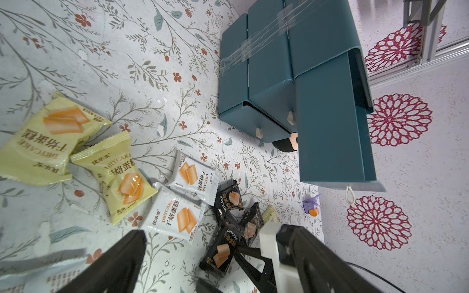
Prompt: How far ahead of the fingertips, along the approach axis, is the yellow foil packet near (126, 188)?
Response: About 6.7 centimetres

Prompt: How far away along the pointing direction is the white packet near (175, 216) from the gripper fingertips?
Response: About 8.7 centimetres

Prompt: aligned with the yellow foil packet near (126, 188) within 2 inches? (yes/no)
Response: No

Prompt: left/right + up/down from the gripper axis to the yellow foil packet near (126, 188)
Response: 9.7 centimetres to the left, then 2.3 centimetres down

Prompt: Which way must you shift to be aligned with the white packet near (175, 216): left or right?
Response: Left

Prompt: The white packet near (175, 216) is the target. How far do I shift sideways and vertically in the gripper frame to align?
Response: 6.1 centimetres to the left, then 8.2 centimetres down

